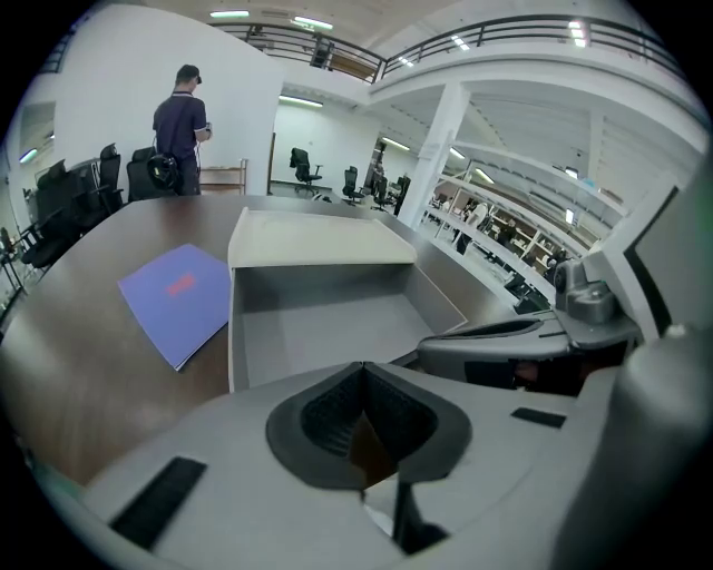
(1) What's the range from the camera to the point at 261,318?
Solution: 17.8 cm.
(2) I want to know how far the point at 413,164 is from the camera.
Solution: 529.9 cm.
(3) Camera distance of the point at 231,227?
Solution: 32.5 cm.
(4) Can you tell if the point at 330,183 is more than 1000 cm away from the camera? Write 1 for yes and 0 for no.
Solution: 0
